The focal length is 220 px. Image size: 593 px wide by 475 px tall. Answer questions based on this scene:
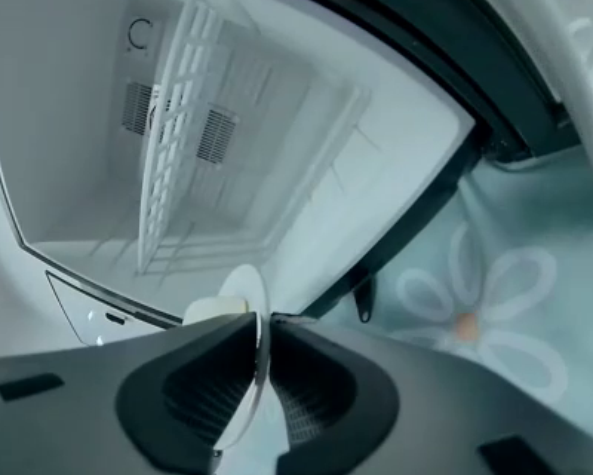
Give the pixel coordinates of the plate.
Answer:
(243, 429)

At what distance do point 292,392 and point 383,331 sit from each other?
0.13 m

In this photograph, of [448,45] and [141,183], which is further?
[141,183]

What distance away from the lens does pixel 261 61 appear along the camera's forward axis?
0.24 metres

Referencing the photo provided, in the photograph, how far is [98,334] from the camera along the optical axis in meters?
1.18

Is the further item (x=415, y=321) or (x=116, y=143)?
(x=116, y=143)

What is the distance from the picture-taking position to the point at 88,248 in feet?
0.83

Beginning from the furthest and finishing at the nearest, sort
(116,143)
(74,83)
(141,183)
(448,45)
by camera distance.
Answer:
(141,183)
(116,143)
(74,83)
(448,45)

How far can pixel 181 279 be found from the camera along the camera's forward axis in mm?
317

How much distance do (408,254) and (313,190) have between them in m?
0.17

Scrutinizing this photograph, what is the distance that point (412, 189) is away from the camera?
0.554 ft

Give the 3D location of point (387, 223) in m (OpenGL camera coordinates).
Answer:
(0.078, 0.011, -0.188)

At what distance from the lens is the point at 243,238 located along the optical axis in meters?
0.44

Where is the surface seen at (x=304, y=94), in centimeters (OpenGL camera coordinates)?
(1.6, 20.0, -27.7)

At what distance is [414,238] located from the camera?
209 millimetres

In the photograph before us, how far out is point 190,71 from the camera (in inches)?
5.98

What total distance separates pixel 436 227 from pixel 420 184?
1.98 inches

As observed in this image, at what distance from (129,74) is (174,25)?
4.12 inches
